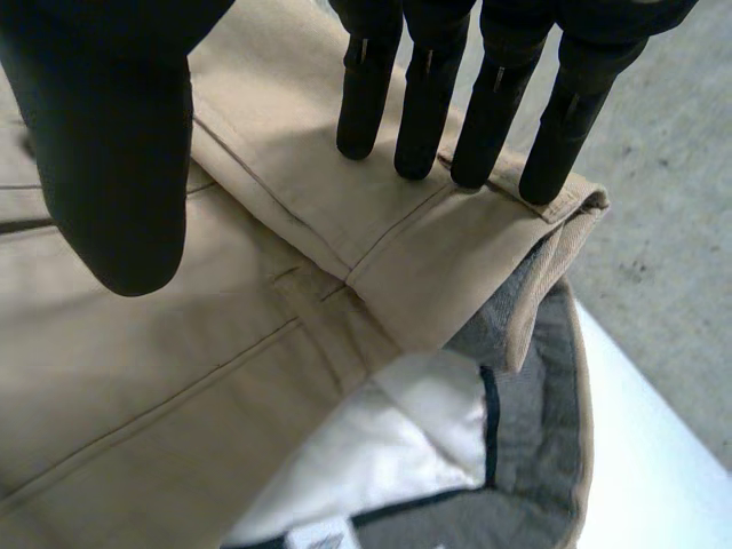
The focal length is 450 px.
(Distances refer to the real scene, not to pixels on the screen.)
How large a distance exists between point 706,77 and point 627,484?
0.42 metres

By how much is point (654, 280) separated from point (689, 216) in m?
0.08

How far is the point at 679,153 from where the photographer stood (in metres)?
0.48

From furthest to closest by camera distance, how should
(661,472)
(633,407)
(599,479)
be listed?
(633,407), (661,472), (599,479)

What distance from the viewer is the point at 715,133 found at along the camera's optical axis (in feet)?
1.50

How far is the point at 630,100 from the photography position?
1.647 feet

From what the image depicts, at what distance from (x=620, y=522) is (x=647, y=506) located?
54 mm

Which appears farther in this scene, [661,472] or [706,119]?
[706,119]

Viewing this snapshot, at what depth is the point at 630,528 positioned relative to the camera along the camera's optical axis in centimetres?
26.5

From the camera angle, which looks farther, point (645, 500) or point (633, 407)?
point (633, 407)

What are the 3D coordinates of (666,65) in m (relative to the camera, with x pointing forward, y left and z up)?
(0.478, -0.326, 0.220)

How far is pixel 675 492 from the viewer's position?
1.128 feet

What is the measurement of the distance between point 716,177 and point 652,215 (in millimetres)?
66

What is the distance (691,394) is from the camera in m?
0.48

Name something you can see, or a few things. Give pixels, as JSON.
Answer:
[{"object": "waistband", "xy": [434, 251]}]

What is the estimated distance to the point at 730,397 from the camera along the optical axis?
461 mm

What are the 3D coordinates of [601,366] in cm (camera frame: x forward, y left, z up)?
(43.6, -23.3, -9.3)

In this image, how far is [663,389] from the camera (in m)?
0.50
